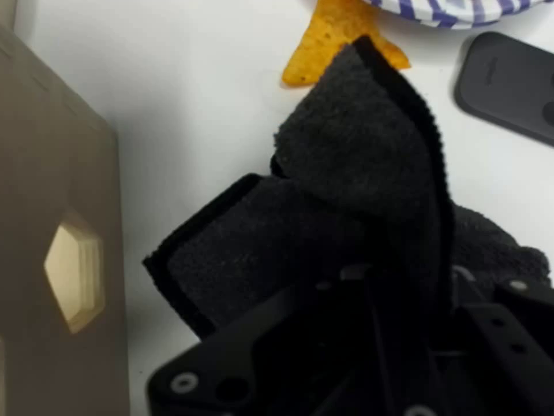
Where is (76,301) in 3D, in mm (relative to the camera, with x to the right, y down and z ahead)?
(-77, 36, 170)

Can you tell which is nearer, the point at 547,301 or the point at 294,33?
the point at 547,301

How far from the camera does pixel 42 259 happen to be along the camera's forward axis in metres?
0.13

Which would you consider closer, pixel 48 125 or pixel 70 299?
pixel 48 125

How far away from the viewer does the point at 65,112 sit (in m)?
0.16

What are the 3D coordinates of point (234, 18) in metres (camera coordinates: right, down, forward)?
(-0.021, -0.096, 0.217)

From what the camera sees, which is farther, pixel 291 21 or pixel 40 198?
pixel 291 21

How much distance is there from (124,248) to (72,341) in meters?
0.06

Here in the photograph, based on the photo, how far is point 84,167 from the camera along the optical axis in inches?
6.61

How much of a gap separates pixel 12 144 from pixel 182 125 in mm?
90

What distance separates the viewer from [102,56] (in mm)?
214

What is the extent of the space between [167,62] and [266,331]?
160 mm

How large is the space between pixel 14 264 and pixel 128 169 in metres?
0.09

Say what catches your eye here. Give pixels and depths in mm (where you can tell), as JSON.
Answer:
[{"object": "white table", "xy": [182, 110], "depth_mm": 209}, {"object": "orange chip", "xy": [326, 40], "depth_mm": 213}, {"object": "wooden box", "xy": [20, 248], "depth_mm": 122}, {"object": "dark gray towel", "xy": [366, 156]}]

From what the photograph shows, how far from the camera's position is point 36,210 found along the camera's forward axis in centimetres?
13.2

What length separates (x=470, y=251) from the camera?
14.2cm

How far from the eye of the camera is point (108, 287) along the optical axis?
0.18m

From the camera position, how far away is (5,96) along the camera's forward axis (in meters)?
0.12
